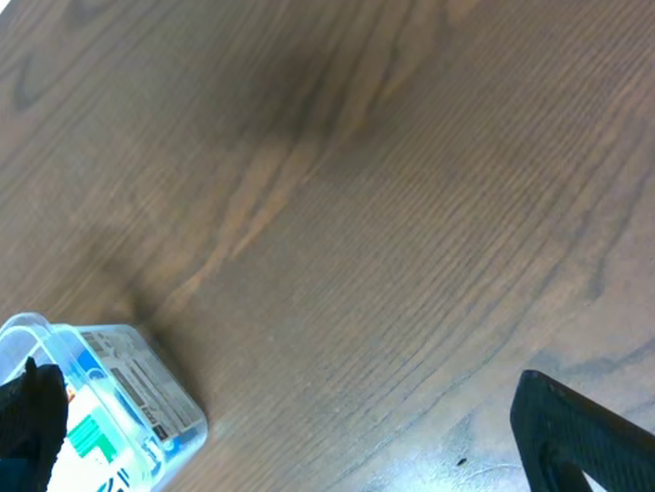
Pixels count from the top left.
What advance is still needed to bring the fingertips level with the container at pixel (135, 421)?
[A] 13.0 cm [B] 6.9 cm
[A]
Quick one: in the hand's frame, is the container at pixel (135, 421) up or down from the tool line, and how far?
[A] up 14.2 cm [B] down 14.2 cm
[B]
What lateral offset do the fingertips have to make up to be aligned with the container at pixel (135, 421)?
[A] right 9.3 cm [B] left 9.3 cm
[B]
